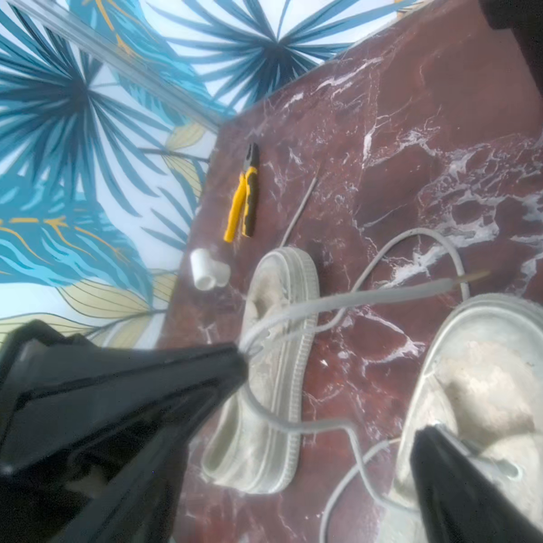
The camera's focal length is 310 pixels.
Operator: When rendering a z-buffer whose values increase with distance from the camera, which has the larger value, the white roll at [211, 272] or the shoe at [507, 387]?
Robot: the white roll
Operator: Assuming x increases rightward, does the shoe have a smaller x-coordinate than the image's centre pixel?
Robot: no
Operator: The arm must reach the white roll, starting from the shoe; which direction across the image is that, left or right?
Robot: left
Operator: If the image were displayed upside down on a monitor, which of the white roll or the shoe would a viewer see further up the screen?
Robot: the shoe
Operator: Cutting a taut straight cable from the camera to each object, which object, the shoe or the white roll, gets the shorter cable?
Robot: the shoe
